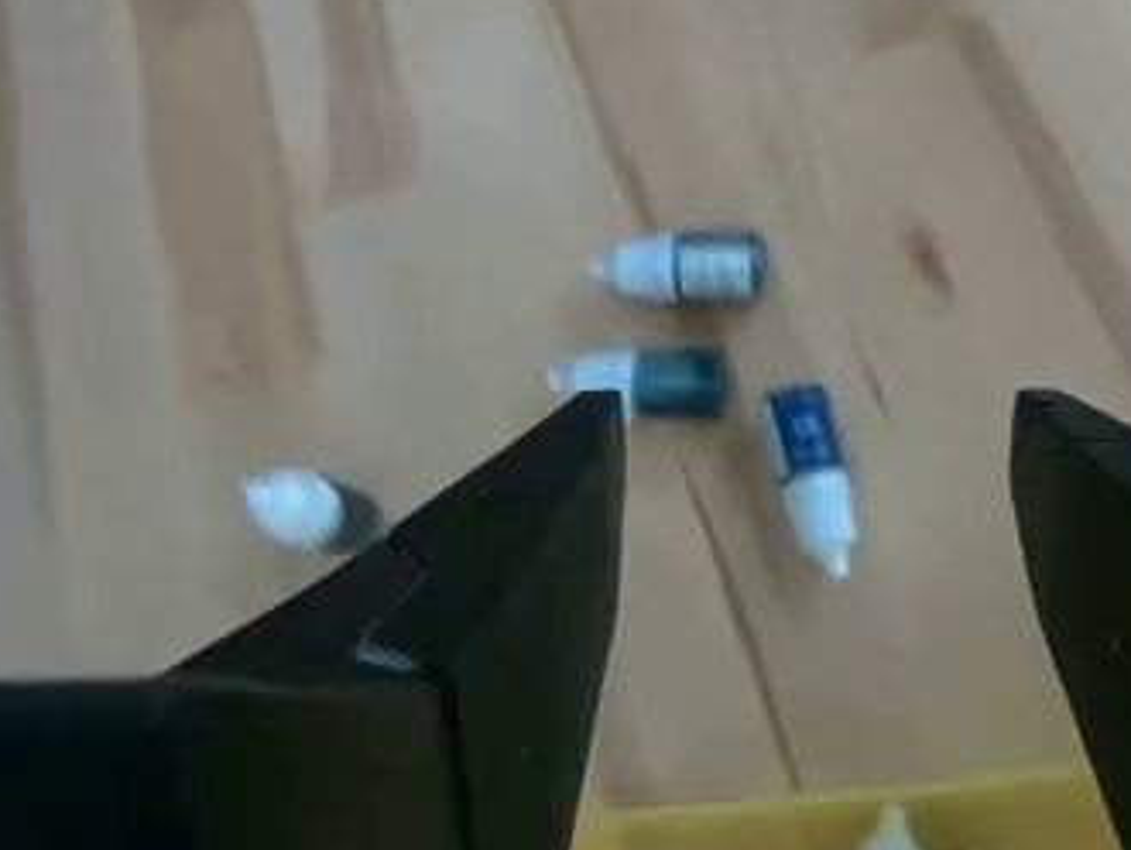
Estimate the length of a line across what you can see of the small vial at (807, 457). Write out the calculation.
Real span: about 4.7 cm
Edges: (791, 389), (836, 576)
Apparent span = sqrt((836 - 791)^2 + (576 - 389)^2) = 192 px
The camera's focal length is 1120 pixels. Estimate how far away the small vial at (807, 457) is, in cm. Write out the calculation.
Distance from the camera = focal length * real span / apparent span = 1120 * 4.7 / 192 = 27.4 cm
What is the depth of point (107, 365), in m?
0.334
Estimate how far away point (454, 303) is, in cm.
32.7
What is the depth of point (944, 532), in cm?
28.5
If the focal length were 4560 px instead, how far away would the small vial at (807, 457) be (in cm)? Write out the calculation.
Distance from the camera = focal length * real span / apparent span = 4560 * 4.7 / 192 = 111.6 cm
